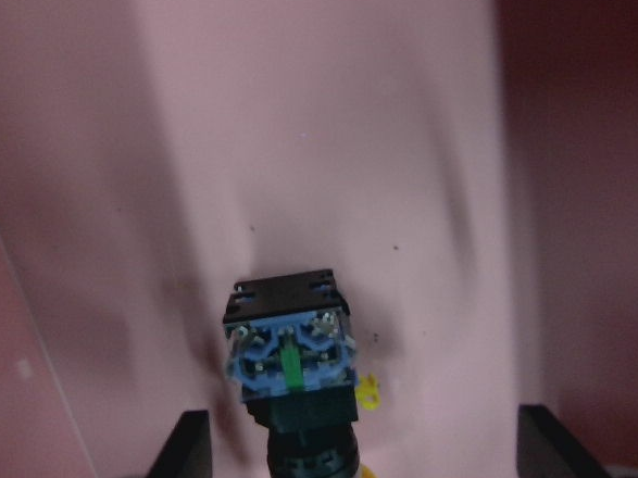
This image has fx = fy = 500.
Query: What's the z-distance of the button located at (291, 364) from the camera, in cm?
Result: 14.0 centimeters
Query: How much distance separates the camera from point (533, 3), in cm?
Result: 14.3 centimeters
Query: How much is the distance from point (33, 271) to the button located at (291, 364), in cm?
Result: 8.6 centimeters
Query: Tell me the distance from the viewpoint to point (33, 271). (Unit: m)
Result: 0.156 meters
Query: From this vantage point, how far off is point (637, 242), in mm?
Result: 170 millimeters
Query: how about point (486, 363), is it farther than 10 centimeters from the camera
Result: Yes
